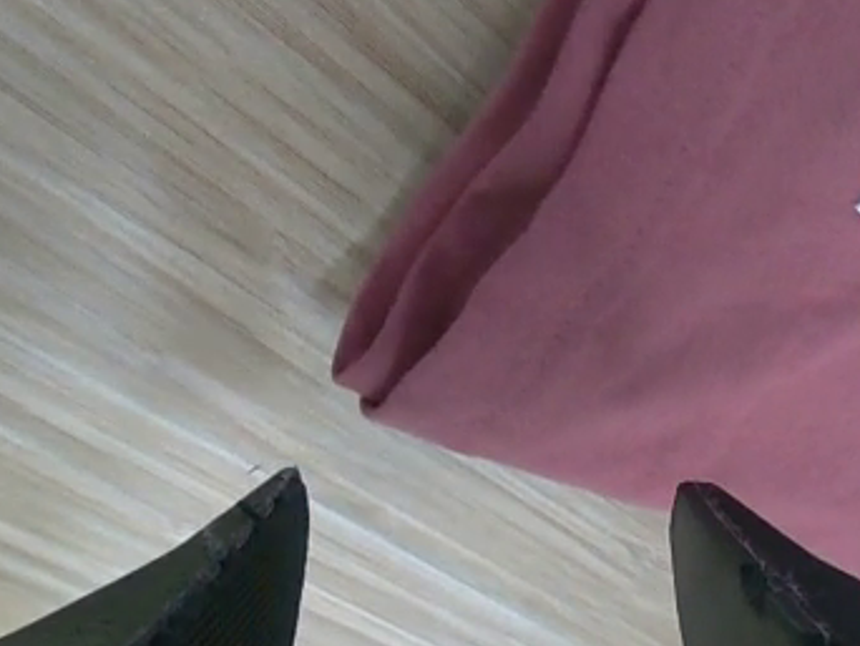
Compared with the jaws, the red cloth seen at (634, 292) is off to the right.
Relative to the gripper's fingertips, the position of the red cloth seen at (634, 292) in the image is higher.
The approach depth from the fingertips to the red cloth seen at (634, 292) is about 3 cm.
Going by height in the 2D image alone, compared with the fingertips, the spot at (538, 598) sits lower.
